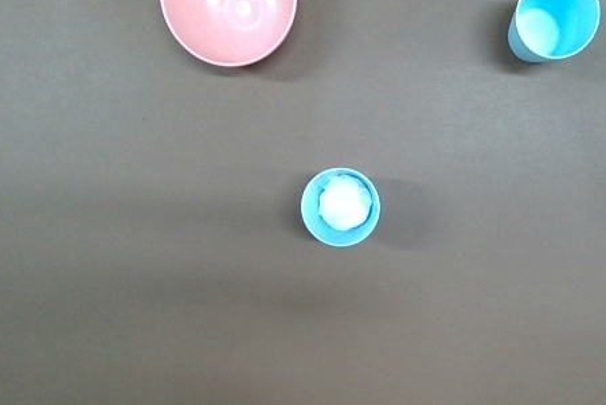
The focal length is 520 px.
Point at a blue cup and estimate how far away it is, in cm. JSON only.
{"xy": [556, 16], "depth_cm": 52.9}
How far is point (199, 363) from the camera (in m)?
0.61
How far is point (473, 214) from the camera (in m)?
0.57
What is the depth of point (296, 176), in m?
0.57
